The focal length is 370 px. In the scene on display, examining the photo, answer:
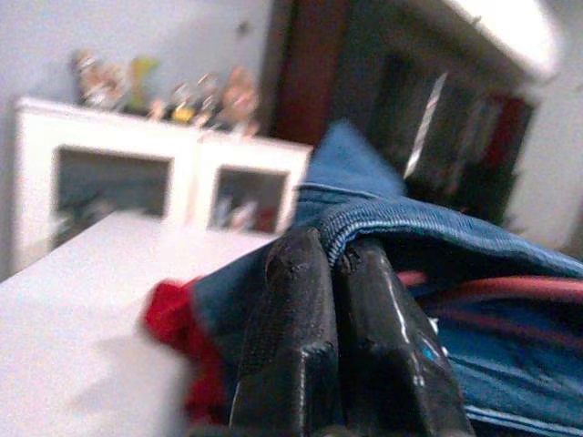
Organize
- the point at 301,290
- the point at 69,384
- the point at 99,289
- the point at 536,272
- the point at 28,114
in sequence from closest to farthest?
the point at 301,290, the point at 536,272, the point at 69,384, the point at 99,289, the point at 28,114

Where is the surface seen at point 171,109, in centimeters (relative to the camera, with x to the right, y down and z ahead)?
(-36.6, -32.1, 110.6)

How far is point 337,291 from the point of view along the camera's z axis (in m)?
0.074

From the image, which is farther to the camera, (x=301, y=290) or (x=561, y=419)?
(x=561, y=419)

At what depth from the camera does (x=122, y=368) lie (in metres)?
0.276

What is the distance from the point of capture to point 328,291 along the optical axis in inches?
2.61

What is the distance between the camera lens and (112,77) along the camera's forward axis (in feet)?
3.322

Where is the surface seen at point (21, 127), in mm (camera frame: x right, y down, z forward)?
(-538, -177, 727)

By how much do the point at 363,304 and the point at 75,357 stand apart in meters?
0.291

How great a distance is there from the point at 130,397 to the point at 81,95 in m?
0.957

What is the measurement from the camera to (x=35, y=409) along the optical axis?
225 millimetres

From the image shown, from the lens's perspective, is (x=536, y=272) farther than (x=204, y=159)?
No

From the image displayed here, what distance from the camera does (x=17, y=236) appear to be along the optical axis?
76.2 centimetres

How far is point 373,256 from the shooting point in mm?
75

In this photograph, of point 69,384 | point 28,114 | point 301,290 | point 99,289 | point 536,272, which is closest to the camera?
point 301,290

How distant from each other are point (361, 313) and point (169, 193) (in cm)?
89.8

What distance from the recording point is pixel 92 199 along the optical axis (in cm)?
83.3

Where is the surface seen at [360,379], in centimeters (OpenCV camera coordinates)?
(1.1, 2.7, 6.1)

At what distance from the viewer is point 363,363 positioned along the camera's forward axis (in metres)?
0.060

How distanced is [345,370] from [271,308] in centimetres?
1.7

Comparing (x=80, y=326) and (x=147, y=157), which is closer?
(x=80, y=326)

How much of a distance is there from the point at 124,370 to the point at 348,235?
262 millimetres
